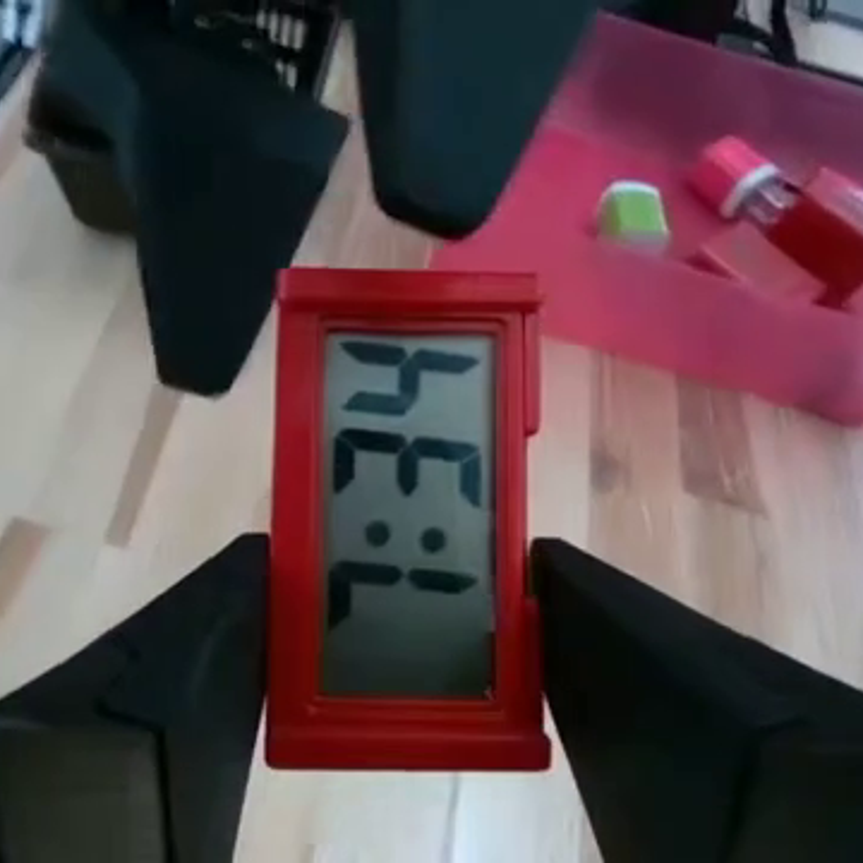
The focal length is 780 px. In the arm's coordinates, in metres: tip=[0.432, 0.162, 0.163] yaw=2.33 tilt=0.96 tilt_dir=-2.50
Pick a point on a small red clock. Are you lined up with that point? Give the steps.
Small red clock: at (406, 648)
Where the gripper would land if it went straight down: (402, 567)
Error right in the image ≈ -0.002 m
Error up in the image ≈ -0.013 m
Image right, in the arm's axes = (cos(yaw), sin(yaw)) = (cos(2.33), sin(2.33)) = (-0.688, 0.725)
Image up, in the arm's axes = (-sin(yaw), cos(yaw)) = (-0.725, -0.688)
Move = error right × image right + error up × image up = -0.002 × (-0.688, 0.725) + (-0.013) × (-0.725, -0.688) = (0.011, 0.007) m
Target = tip + move = (0.432, 0.162) + (0.011, 0.007) = (0.443, 0.169) m
Length of the move = √(0.011² + 0.007²) = 0.013 m
Lined up (within 0.02 m)? 0.013 < 0.02, so yes
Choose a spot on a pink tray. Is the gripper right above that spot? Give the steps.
Pink tray: at (660, 94)
Where the gripper would land if it went straight down: (402, 567)
Error right in the image ≈ 0.207 m
Error up in the image ≈ 0.371 m
Image right, in the arm's axes = (cos(yaw), sin(yaw)) = (cos(2.33), sin(2.33)) = (-0.688, 0.725)
Image up, in the arm's axes = (-sin(yaw), cos(yaw)) = (-0.725, -0.688)
Move = error right × image right + error up × image up = 0.207 × (-0.688, 0.725) + 0.371 × (-0.725, -0.688) = (-0.411, -0.105) m
Target = tip + move = (0.432, 0.162) + (-0.411, -0.105) = (0.021, 0.057) m
Length of the move = √((-0.411)² + (-0.105)²) = 0.424 m
Lined up (within 0.02 m)? 0.424 ≥ 0.02, so no
